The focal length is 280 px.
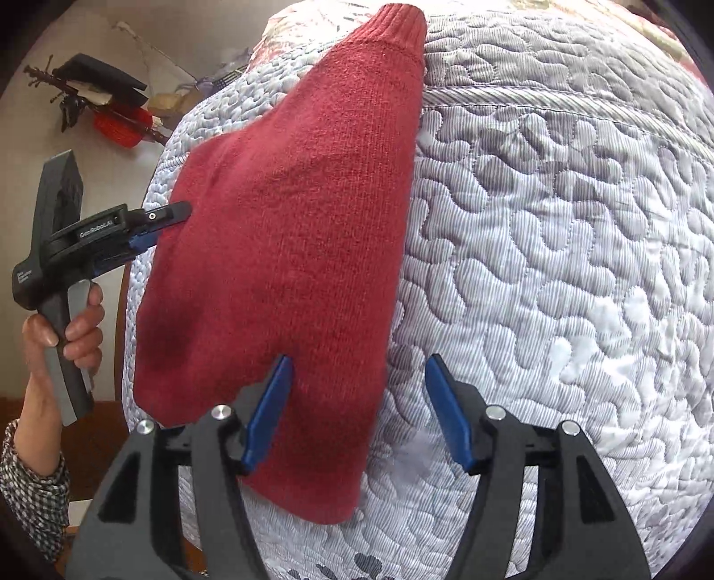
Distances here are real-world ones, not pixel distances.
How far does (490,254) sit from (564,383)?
9.9cm

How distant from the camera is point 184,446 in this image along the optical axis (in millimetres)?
63

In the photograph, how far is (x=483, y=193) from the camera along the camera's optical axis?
6.53 inches

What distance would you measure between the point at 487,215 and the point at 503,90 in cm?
10.3

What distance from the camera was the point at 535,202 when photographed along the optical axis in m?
0.148

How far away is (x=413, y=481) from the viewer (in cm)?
17.0

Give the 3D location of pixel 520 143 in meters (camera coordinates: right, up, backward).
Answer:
(0.112, 0.104, -0.146)

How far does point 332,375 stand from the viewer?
134 mm

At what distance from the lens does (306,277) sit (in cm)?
13.8

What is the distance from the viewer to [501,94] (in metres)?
0.142

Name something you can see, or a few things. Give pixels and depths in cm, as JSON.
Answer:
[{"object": "bedspread", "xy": [557, 268], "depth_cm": 14.0}, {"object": "sweater", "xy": [313, 200], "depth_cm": 13.9}]

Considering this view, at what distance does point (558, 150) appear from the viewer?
0.131 m

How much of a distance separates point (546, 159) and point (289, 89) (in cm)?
25.2

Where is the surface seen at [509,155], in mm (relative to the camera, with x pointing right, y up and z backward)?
(104, 95, -152)

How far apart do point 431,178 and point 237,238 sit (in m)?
0.142

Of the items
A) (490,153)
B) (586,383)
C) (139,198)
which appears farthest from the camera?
(139,198)

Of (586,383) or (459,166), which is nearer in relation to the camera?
(586,383)

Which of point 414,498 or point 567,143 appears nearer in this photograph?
point 567,143
